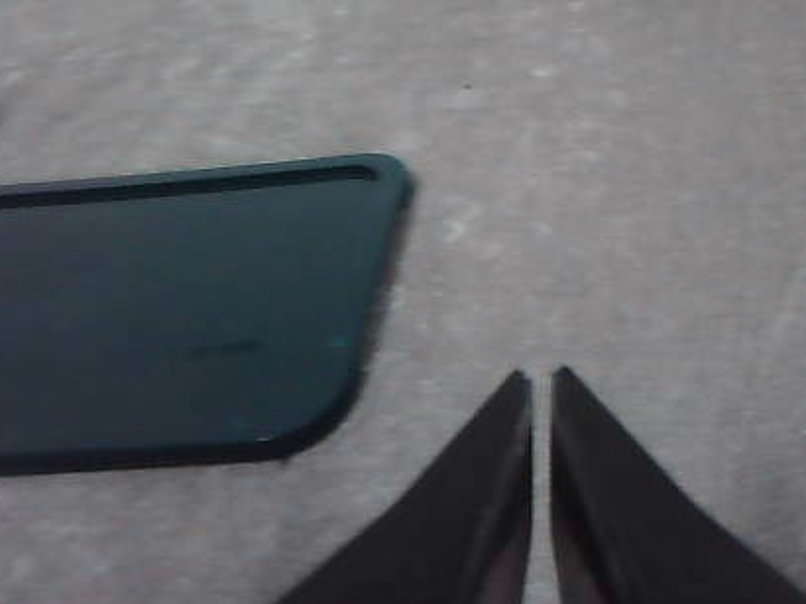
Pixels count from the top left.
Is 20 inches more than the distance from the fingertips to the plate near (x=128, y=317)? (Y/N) Y
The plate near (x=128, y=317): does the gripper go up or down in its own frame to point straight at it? down
